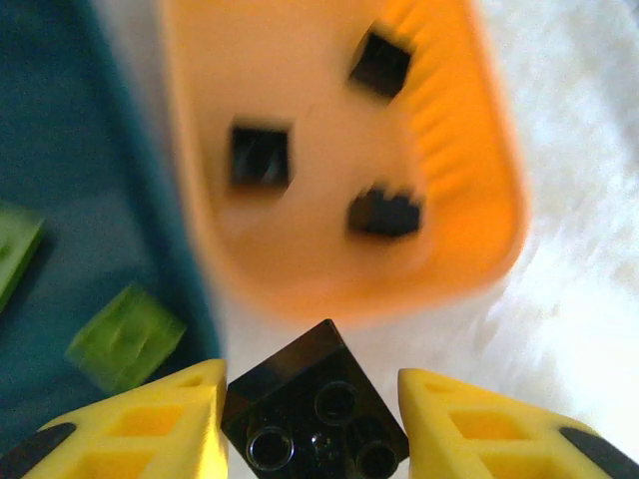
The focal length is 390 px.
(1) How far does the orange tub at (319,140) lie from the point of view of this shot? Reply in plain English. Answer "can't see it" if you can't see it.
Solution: I'd estimate 0.235 meters.
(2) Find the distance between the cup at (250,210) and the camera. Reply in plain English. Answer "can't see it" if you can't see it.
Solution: can't see it
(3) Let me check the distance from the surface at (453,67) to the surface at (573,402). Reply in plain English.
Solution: It's about 0.233 meters.
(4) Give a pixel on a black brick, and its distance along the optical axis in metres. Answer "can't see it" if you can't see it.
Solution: (318,419), 0.084 meters
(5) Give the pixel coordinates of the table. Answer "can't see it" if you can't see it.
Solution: (569,249)
